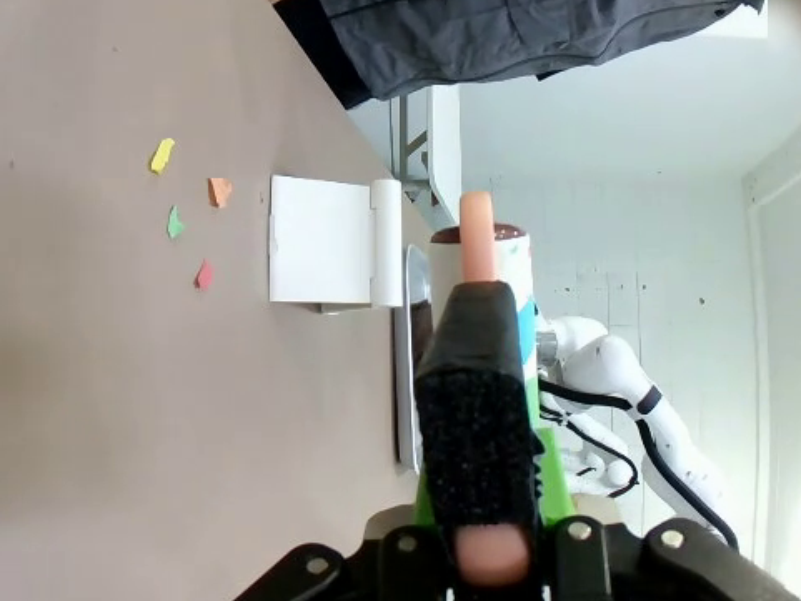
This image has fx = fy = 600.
(1) The white holder @ (335, 230): how wide? A rough figure will do. Tell me briefly.
Solution: Close to 109 millimeters.
